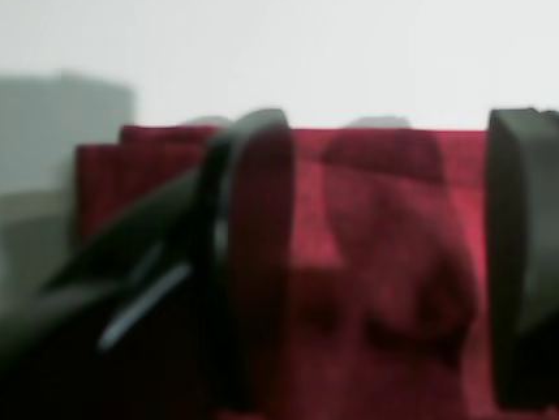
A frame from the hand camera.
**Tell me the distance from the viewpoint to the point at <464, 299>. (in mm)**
Estimated at 129 mm.

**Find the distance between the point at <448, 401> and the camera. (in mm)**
Somewhere near 128 mm.

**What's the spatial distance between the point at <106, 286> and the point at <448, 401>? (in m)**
Best guess: 0.073 m.

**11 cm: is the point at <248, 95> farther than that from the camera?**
yep

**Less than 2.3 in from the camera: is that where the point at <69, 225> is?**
nope

